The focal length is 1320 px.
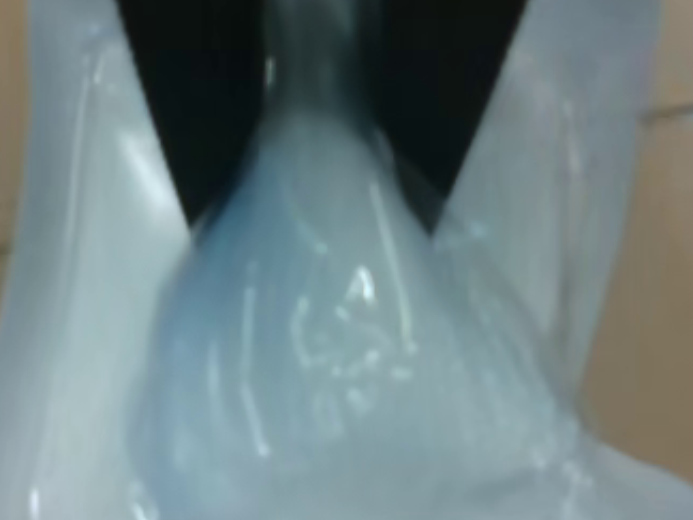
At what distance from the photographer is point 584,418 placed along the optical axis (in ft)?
0.887

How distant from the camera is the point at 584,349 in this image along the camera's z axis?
0.902 ft

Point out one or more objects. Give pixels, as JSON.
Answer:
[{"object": "medical equipment", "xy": [324, 480]}]

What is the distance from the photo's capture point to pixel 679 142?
0.310 metres

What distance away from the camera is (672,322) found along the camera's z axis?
11.42 inches

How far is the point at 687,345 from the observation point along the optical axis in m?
0.288

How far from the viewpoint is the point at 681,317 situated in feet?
0.954

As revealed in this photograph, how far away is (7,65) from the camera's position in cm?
29.2
